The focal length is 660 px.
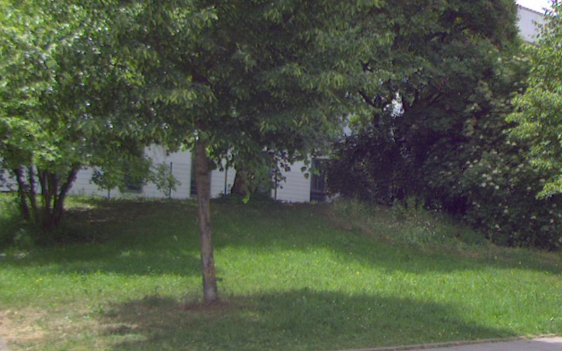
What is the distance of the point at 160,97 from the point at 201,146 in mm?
1976

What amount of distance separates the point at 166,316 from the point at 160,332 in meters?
0.94

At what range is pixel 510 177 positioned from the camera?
18.4 metres

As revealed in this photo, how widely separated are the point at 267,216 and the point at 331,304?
998cm

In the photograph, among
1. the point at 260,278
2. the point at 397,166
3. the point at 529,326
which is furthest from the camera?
the point at 397,166

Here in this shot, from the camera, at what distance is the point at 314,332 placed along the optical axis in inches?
300

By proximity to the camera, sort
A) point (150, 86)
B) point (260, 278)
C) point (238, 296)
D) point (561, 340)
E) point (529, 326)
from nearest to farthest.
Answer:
point (150, 86), point (561, 340), point (529, 326), point (238, 296), point (260, 278)

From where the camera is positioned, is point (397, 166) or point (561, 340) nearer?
point (561, 340)

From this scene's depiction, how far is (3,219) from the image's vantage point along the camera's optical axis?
17.2 meters

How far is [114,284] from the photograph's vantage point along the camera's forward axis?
1063 centimetres

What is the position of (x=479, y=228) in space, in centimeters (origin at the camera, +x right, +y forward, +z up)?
(609, 1975, -154)

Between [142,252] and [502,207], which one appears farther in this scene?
[502,207]

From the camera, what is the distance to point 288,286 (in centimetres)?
1066

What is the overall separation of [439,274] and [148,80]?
6.97m

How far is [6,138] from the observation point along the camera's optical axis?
12.8 meters

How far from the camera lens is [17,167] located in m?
16.5

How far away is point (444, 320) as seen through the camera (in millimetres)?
8699

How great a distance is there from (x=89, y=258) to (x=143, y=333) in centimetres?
694

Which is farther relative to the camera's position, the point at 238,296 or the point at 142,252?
the point at 142,252

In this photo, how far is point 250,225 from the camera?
693 inches

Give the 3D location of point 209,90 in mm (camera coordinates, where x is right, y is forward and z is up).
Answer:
(-794, 7736, 919)

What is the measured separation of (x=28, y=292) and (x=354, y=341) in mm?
5169

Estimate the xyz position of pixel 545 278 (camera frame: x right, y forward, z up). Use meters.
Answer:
(5.31, 12.75, -1.98)
